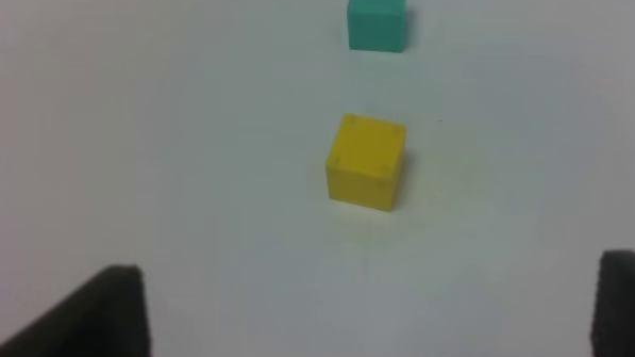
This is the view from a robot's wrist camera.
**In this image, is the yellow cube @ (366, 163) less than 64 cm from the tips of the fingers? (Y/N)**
Y

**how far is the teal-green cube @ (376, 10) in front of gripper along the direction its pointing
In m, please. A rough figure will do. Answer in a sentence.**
Along the gripper's pointing direction, the teal-green cube @ (376, 10) lies ahead of the fingertips by 0.36 m.

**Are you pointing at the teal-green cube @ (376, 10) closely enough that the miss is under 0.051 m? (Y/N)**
Y

